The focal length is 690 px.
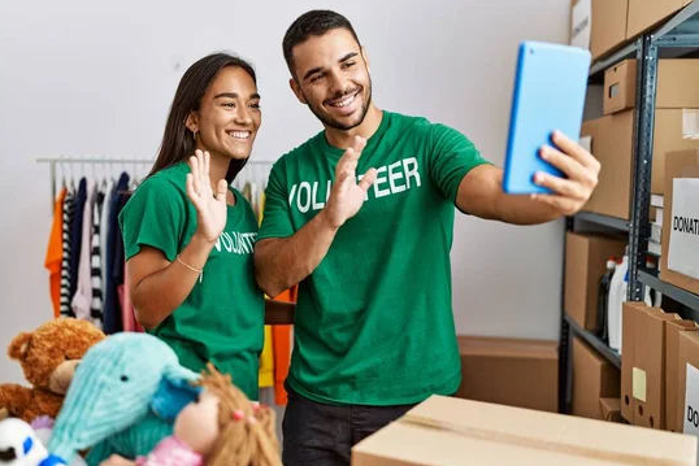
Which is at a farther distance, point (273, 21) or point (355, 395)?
point (273, 21)

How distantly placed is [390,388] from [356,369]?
82 mm

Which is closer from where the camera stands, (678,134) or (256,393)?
(256,393)

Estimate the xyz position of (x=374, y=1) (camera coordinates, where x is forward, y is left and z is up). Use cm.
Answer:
(279, -10, 93)

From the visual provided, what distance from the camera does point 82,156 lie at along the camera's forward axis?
9.91ft

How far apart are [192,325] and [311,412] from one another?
345mm

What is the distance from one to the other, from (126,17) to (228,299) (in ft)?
6.73

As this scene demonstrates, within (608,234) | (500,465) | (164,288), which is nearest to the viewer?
(500,465)

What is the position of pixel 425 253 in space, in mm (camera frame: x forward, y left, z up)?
(1461, -160, -44)

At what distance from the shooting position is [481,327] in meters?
2.84

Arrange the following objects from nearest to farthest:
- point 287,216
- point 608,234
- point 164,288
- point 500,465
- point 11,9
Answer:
point 500,465
point 164,288
point 287,216
point 608,234
point 11,9

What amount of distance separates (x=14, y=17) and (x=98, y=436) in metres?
2.81

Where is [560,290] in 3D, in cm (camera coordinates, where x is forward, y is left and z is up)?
(279, -85, -23)

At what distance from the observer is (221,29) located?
9.54ft

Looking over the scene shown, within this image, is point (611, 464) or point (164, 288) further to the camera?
point (164, 288)

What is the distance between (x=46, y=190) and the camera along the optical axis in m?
3.08

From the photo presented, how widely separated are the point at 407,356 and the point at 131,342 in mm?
754

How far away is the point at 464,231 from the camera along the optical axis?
9.27ft

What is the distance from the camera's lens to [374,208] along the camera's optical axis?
1.45m

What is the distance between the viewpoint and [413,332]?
4.74ft

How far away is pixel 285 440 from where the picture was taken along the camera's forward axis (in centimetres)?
157

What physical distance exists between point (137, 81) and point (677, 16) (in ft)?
7.08

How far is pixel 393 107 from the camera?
2.81 metres
